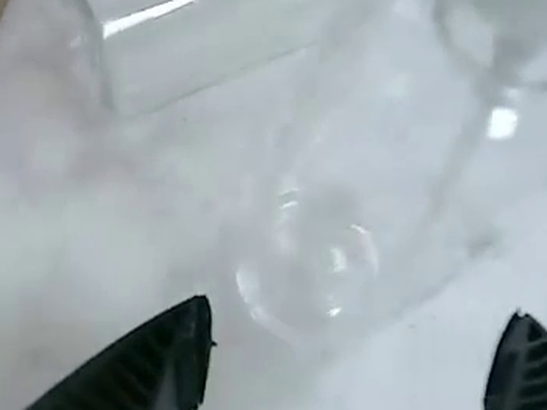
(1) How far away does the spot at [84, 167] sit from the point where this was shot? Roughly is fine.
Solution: 20 cm
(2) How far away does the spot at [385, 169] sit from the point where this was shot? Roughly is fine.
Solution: 22 cm
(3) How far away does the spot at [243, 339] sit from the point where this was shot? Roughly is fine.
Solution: 19 cm
